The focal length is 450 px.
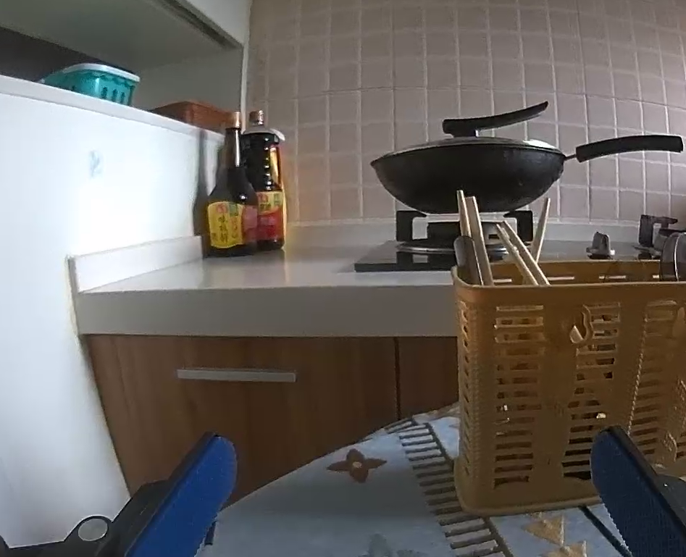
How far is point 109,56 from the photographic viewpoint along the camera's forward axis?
894mm

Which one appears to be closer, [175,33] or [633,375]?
[633,375]

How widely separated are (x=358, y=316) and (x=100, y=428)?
0.395 meters

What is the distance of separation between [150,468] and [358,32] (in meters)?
0.979

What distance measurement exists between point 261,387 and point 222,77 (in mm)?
835

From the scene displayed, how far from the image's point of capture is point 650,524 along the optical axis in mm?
65

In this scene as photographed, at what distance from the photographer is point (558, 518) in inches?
8.59

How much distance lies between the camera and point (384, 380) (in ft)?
1.434

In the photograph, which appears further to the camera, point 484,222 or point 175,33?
point 175,33

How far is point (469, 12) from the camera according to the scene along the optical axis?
2.925 feet

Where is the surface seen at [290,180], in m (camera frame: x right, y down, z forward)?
(-0.128, -0.229, 1.029)

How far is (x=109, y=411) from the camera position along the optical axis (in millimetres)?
521

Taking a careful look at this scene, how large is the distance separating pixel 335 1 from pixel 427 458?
103.9cm

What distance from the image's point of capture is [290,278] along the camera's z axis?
49.8 centimetres

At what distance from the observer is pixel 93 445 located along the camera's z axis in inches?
19.46

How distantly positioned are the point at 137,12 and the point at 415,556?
3.144 feet

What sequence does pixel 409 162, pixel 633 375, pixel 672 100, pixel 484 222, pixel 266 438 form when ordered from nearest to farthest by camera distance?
pixel 633 375, pixel 266 438, pixel 409 162, pixel 484 222, pixel 672 100

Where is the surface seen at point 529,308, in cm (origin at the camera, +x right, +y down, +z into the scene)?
(9.3, 1.5, 20.8)

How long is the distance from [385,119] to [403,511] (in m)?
0.880

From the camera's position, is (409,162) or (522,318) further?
(409,162)

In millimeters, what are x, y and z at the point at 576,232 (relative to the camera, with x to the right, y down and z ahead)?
(517, -110, 898)

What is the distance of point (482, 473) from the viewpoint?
23.3cm

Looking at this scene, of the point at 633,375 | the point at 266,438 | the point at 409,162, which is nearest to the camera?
the point at 633,375
